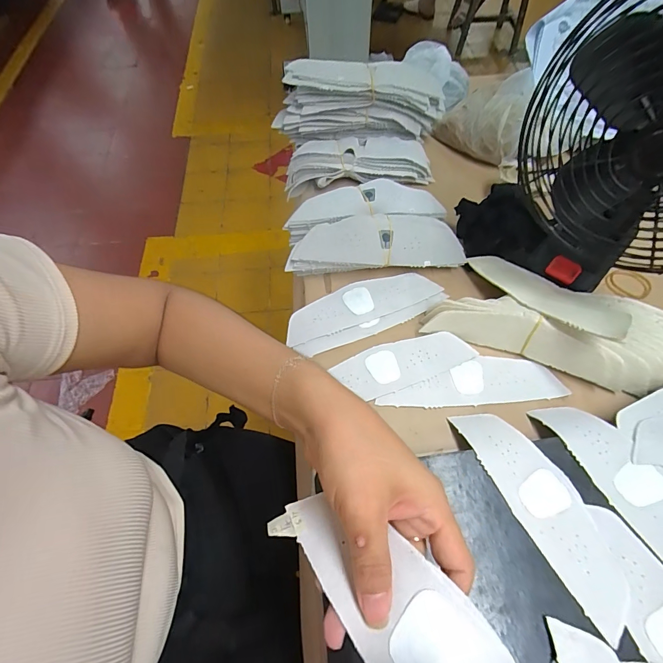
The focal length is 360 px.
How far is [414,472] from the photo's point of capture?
0.199 meters

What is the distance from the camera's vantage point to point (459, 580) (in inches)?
7.38

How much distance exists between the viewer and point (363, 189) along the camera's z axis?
1.573 feet

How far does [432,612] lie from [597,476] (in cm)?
23.3

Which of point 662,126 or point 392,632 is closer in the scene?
point 392,632

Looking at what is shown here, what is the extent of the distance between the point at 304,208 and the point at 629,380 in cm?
41.9

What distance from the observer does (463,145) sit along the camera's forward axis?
56.2 cm

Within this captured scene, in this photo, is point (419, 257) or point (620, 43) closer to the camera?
point (620, 43)

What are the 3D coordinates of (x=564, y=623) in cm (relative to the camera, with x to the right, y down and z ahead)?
(17.7, 22.1, 27.6)

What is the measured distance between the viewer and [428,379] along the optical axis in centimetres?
39.6

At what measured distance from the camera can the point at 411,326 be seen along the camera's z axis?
16.91 inches

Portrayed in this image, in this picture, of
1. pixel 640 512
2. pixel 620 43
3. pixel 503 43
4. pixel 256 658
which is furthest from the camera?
pixel 503 43

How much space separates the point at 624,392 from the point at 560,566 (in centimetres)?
19.5

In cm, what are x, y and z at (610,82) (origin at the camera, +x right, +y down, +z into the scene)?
(19.7, -17.5, 25.6)

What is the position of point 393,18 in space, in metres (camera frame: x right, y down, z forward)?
(0.375, -1.901, 2.214)

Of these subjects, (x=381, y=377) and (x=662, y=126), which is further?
(x=381, y=377)

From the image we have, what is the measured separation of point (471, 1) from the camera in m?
1.910

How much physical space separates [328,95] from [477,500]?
527 mm

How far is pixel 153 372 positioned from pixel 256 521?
93.0 cm

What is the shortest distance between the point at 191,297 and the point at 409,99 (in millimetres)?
410

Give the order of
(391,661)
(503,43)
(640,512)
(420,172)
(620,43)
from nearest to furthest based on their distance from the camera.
(391,661)
(620,43)
(640,512)
(420,172)
(503,43)

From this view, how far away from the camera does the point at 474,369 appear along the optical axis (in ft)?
1.307

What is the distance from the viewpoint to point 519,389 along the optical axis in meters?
0.389
